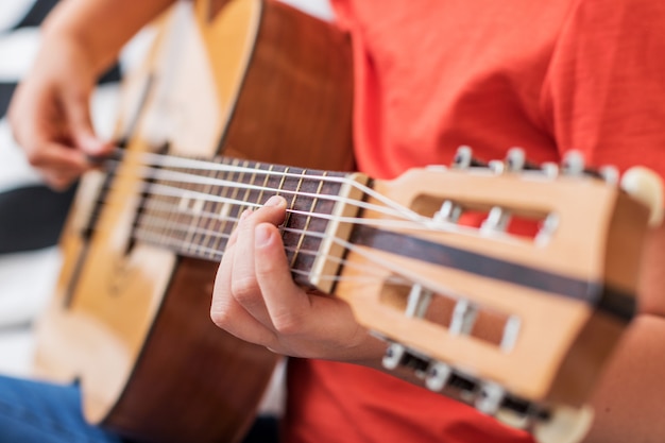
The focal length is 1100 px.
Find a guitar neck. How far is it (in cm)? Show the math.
Location: (222, 199)
Opposite edges: (139, 205), (335, 207)
Span in the image = sqrt((335 - 139)**2 + (207 - 205)**2) = 196 px
True span ~ 16.0 cm
Depth = focal length * true span / span in the image = 1100 * 16.0 / 196 = 89.8 cm
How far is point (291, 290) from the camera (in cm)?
73.3
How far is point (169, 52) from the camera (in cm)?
124.9
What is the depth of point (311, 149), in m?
1.03
